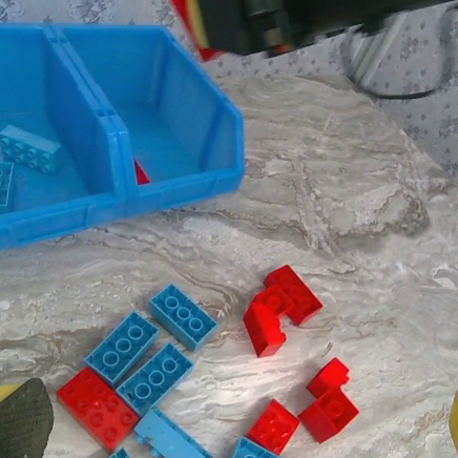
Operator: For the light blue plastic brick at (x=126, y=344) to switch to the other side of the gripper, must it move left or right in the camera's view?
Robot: Right
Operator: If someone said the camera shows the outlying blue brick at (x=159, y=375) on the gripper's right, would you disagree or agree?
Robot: Disagree
